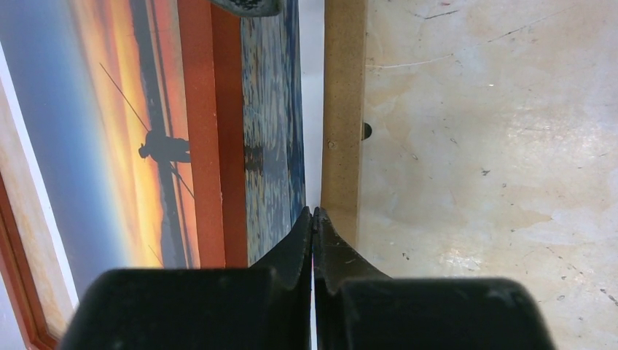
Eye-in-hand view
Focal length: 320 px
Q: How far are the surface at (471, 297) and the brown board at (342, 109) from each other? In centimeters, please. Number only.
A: 12
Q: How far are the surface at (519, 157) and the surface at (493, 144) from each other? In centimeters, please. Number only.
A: 1
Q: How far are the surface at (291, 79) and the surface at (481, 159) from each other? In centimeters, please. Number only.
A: 9
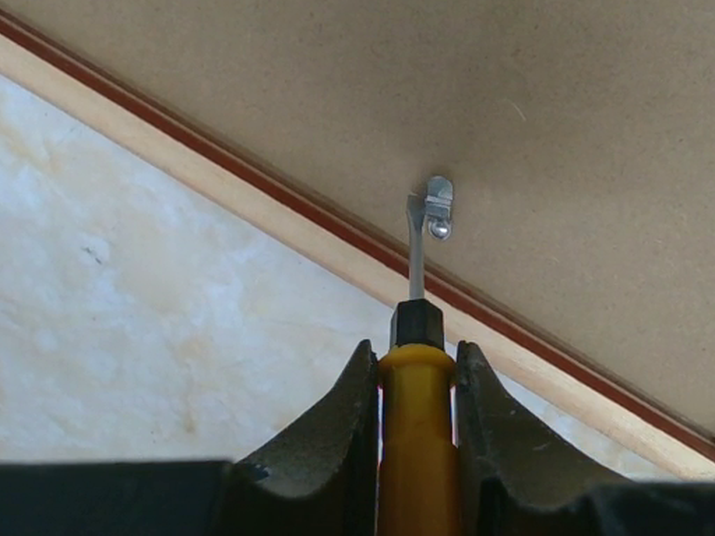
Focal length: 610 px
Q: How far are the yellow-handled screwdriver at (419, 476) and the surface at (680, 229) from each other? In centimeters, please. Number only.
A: 11
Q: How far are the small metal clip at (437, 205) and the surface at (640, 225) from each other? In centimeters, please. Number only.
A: 6
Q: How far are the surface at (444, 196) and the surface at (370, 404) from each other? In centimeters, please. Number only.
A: 9
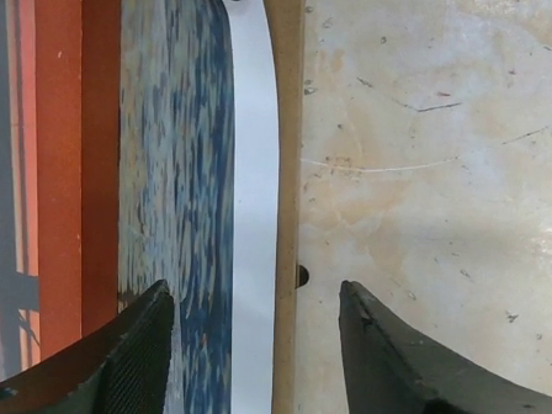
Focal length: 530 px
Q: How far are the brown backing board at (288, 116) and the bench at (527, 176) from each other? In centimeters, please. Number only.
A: 7
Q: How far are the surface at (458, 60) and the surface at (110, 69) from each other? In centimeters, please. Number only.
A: 11
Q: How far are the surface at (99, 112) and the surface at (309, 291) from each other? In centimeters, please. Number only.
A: 9
